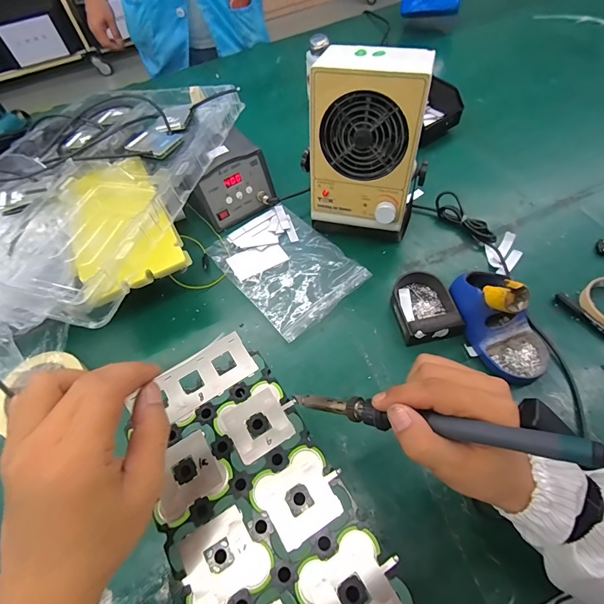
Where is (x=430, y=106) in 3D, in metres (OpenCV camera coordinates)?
(0.253, -0.387, 0.721)

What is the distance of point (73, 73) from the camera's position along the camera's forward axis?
211.0cm

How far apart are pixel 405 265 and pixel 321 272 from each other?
13.1 centimetres

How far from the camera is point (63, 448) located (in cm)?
18.3

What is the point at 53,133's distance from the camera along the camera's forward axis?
0.66 m

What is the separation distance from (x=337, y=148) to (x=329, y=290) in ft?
0.66

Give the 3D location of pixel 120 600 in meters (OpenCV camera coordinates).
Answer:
(-0.184, 0.302, 0.370)

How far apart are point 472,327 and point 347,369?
0.557 feet

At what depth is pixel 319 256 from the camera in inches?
22.95

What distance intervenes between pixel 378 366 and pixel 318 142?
30.8cm

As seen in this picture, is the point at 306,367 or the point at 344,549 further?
the point at 306,367

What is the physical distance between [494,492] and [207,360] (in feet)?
0.85

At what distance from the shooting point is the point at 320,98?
17.46 inches

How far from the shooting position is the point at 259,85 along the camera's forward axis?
0.89 meters

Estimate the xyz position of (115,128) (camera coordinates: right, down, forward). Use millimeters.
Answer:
(-311, -289, 609)

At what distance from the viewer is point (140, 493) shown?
0.680 feet

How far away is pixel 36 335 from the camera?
47.0cm

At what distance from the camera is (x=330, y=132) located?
475mm

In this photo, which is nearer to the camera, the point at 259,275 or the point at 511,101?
the point at 259,275

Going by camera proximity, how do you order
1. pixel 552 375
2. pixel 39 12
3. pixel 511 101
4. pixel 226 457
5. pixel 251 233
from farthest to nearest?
pixel 39 12 → pixel 511 101 → pixel 251 233 → pixel 552 375 → pixel 226 457

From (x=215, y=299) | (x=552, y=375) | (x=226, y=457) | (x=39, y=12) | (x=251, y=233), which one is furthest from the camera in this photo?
(x=39, y=12)

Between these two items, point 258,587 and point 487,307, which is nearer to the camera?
point 258,587

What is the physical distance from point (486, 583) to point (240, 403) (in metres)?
0.30
